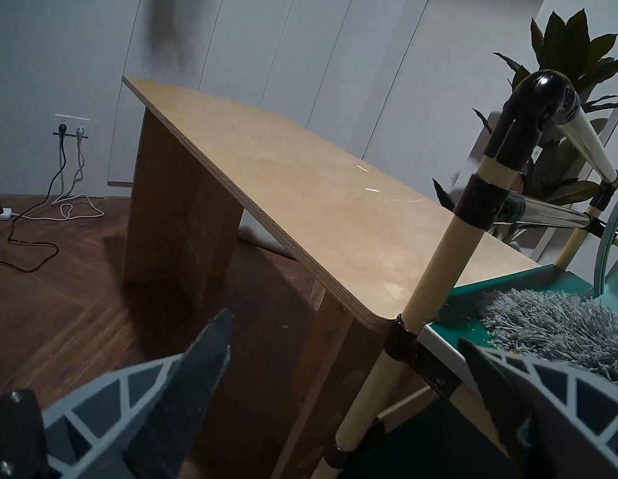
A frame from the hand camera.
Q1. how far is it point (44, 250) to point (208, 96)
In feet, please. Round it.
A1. Approximately 3 feet.

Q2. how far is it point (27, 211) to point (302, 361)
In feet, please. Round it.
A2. Approximately 5 feet.

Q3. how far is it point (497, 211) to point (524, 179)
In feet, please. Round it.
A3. Approximately 4 feet.

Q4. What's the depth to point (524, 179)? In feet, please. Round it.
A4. Approximately 4 feet.

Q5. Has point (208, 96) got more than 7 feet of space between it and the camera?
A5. No.

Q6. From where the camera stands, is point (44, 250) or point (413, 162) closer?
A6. Point (44, 250).

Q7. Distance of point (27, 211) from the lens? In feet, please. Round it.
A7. Approximately 5 feet.

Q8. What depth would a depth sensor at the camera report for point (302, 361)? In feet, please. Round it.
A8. Approximately 3 feet.

